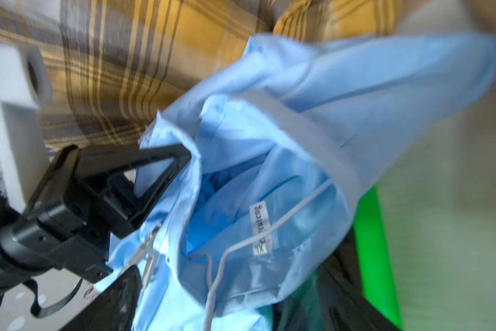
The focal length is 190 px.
Prompt: How far left or right of the fingertips is the soft yellow plaid shirt at column 128, row 53? In mm, please. Answer in JSON. Count right as positive.
Response: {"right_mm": -109}

Prompt: What forward advance puts the fingertips level with the soft yellow plaid shirt at column 128, row 53? In mm, please. Answer in JSON.
Response: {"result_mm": 169}

